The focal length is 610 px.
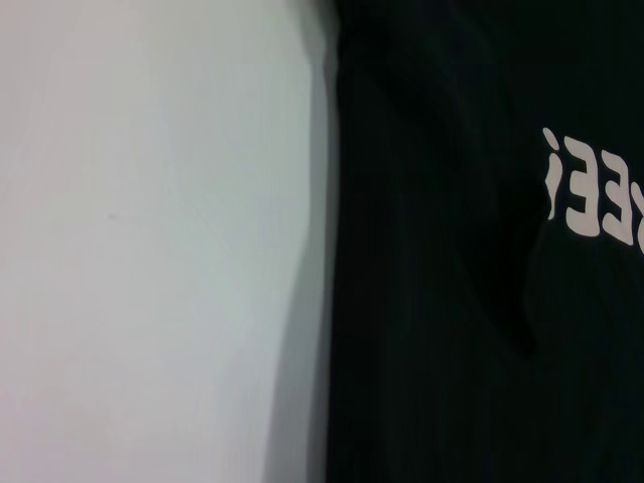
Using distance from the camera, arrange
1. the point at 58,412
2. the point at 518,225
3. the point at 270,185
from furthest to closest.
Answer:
the point at 518,225 → the point at 270,185 → the point at 58,412

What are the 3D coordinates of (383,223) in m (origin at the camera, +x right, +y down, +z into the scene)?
(0.025, -0.007, 0.222)

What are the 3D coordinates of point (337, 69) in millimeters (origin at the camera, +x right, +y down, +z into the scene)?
(9, -69, 243)

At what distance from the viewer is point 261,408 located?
0.184 m

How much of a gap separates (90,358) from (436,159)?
0.504 feet

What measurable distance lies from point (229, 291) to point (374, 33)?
122 mm

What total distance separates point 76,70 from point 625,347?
0.298 metres

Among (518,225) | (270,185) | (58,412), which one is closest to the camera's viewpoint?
(58,412)

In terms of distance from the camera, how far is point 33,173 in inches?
6.27

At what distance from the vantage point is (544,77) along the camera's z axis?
1.139ft

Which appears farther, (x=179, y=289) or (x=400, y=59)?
(x=400, y=59)

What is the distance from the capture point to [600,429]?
294 millimetres

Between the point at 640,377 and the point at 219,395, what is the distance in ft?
0.837

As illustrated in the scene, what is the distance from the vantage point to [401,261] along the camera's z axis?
220mm

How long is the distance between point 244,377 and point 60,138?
0.085 metres

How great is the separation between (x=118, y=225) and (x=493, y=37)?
0.231 metres

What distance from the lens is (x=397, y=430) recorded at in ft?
0.677

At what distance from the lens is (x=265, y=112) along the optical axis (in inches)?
8.38

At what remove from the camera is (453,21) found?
285 mm

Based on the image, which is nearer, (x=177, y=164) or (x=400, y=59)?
(x=177, y=164)

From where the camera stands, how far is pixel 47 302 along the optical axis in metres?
0.154

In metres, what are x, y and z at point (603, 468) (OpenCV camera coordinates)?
(0.134, 0.104, 0.288)

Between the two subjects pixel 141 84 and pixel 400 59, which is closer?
pixel 141 84
